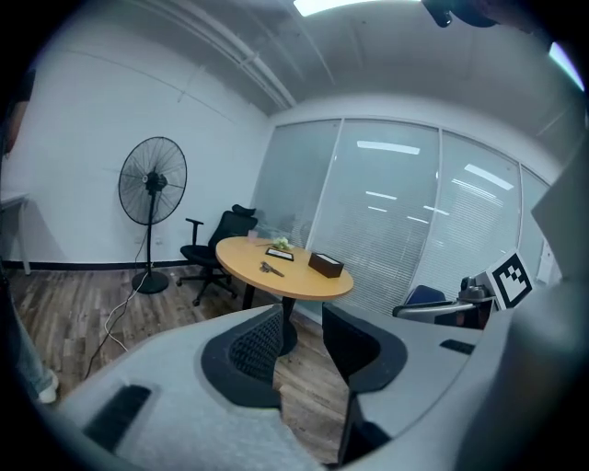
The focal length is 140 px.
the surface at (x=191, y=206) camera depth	1.44 metres
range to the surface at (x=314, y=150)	1.50 metres
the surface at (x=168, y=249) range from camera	1.34 metres
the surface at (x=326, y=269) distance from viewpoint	0.83 metres
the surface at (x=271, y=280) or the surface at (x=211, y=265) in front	the surface at (x=271, y=280)
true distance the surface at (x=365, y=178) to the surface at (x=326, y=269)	0.97 metres
